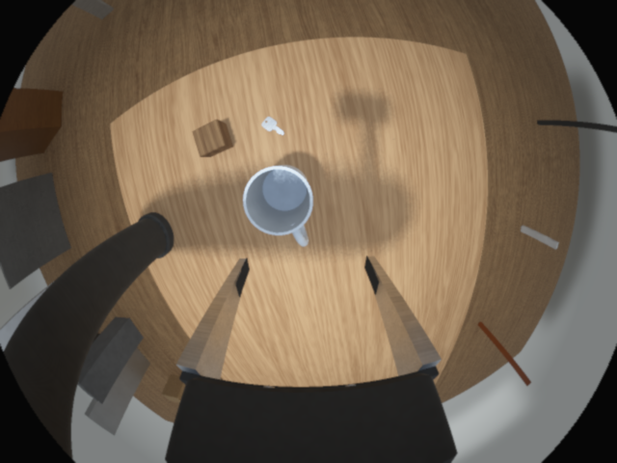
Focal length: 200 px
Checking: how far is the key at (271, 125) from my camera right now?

The key at (271, 125) sits 10.8 in from the camera.

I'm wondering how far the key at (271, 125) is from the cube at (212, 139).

Measured point to point, the cube at (212, 139) and the key at (271, 125) are 3.5 in apart.

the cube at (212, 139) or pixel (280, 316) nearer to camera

Of the cube at (212, 139) and pixel (280, 316), the one in front from the camera's view is the cube at (212, 139).

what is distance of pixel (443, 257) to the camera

The image puts pixel (443, 257) at a depth of 14.5 in.

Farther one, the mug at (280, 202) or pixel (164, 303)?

Of the mug at (280, 202) and pixel (164, 303), the one farther from the camera is pixel (164, 303).

